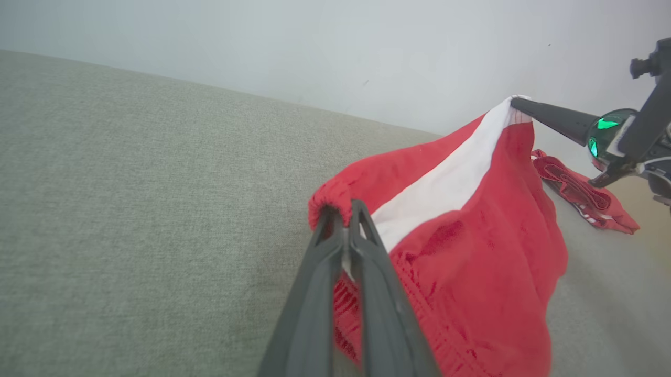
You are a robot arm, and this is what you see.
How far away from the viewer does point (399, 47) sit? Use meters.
0.475 m
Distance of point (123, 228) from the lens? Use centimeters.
13.5 cm
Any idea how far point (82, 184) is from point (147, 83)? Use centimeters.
15.0 cm
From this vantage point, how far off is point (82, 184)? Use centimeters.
14.5 cm
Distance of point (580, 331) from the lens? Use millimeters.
208 mm
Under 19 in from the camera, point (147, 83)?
yep
